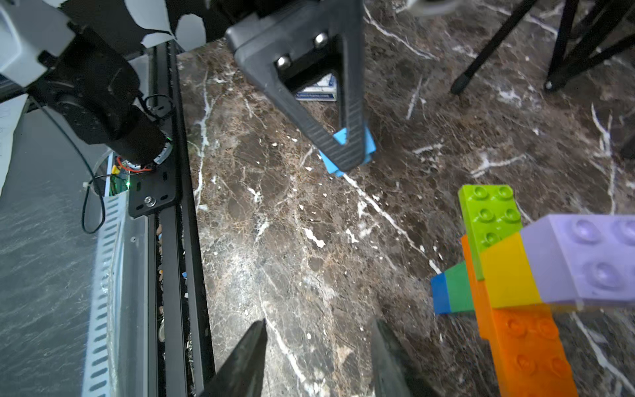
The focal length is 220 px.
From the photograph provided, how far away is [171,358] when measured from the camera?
234 millimetres

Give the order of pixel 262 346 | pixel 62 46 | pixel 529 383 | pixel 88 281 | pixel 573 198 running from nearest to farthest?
pixel 262 346
pixel 529 383
pixel 62 46
pixel 573 198
pixel 88 281

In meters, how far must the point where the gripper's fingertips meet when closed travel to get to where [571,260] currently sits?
0.105

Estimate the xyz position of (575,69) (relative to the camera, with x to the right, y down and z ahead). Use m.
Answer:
(0.317, -0.153, 0.270)

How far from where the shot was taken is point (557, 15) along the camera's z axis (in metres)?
0.370

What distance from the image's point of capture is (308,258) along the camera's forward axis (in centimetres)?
25.8

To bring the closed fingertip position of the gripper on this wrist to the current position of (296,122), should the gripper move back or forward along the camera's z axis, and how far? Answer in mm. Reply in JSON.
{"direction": "forward", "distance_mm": 27}

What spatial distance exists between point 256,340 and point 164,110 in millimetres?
440

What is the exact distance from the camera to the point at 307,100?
1.190 ft

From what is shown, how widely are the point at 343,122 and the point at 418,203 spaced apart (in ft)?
0.522

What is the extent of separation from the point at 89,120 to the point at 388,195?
34.9 cm

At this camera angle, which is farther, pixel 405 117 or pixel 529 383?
pixel 405 117

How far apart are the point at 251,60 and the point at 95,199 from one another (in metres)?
0.381

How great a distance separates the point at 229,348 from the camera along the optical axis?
0.757 feet

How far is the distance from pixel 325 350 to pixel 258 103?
35.2cm

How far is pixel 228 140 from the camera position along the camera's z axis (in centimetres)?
35.3

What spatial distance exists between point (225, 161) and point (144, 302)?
0.194 metres

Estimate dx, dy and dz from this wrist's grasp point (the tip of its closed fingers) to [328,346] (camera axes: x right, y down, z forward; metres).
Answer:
(0.013, 0.080, 0.124)

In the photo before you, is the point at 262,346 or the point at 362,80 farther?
the point at 362,80

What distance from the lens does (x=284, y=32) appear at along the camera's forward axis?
10.3cm

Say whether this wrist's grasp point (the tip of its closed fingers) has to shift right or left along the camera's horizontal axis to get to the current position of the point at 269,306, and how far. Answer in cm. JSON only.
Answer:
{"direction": "left", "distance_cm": 4.9}

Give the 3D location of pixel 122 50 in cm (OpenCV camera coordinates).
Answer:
(-42.5, -31.7, 49.1)

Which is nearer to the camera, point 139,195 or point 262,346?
point 262,346

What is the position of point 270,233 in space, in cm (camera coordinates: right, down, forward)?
(-5.4, 3.4, 27.7)

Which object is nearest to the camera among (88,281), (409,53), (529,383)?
(529,383)

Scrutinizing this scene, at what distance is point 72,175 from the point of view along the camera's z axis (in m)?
0.360

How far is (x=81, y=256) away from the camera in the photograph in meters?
0.296
